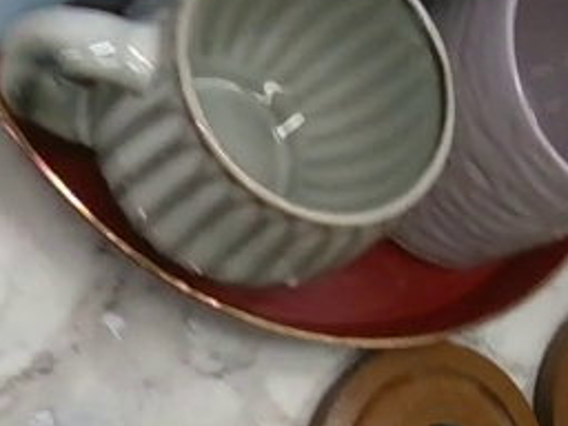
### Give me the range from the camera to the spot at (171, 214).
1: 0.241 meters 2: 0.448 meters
1

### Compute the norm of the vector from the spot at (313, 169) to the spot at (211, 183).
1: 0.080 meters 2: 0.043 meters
1

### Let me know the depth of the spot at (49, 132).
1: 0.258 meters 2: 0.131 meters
1

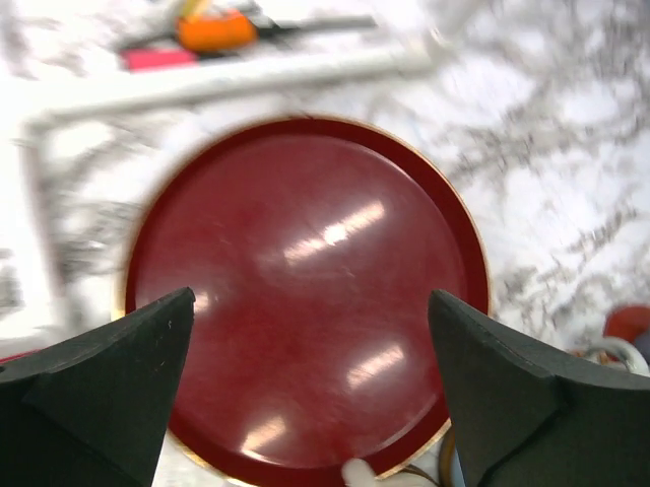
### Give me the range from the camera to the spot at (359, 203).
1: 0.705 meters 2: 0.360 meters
2

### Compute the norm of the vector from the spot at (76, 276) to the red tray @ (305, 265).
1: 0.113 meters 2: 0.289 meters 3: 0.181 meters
3

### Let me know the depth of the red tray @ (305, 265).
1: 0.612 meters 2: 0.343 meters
2

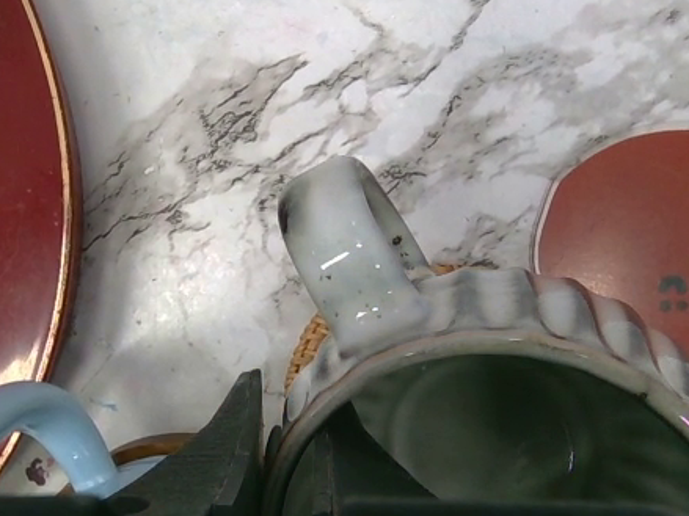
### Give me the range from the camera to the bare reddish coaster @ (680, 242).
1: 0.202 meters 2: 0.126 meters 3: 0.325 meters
1

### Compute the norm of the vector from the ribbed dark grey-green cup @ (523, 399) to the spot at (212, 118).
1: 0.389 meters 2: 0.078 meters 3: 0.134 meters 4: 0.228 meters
3

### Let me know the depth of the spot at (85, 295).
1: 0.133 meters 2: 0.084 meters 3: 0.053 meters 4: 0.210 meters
4

